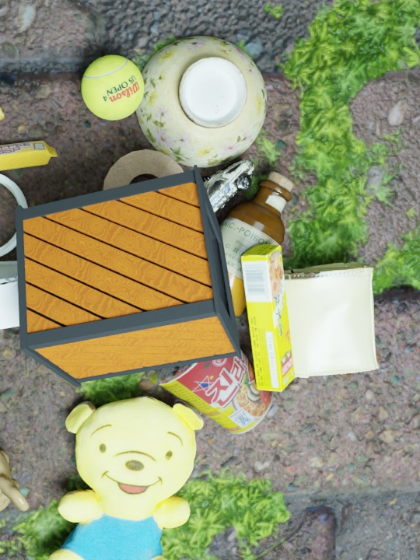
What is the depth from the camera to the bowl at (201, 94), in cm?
75.4
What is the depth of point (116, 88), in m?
0.710
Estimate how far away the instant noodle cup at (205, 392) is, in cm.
77.0
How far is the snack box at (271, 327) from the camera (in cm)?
73.1
